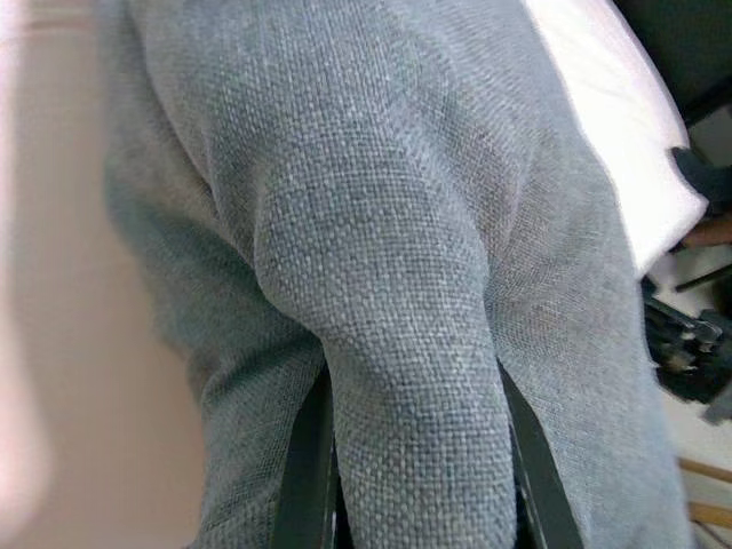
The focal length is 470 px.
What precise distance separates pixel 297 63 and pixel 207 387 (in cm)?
8.0

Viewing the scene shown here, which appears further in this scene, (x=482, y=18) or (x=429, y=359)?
(x=482, y=18)

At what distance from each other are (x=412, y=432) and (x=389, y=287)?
0.02m

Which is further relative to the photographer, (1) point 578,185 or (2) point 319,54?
(1) point 578,185

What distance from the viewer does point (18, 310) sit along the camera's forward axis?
15.6 cm

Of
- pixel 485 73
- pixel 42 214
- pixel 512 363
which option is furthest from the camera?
pixel 42 214

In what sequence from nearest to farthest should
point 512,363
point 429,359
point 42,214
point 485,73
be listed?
point 429,359 < point 485,73 < point 512,363 < point 42,214

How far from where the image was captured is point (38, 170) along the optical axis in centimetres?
17.6

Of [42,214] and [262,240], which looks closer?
[262,240]

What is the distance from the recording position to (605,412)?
0.12 metres

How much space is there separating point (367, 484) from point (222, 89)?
0.202ft

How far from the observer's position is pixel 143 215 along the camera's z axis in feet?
0.42

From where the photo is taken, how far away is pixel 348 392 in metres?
0.07

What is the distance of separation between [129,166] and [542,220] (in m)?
0.11

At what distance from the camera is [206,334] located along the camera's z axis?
0.12 m

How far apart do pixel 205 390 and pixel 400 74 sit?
0.09 m

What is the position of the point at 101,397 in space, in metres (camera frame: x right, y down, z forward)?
(-0.090, 0.041, 0.156)

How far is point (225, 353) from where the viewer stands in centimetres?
11.1

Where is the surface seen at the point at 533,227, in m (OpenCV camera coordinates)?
(0.039, -0.011, 0.113)

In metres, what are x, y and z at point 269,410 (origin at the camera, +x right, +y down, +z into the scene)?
(-0.021, 0.028, 0.096)

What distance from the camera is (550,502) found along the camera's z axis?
0.06 metres

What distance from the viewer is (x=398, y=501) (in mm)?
61
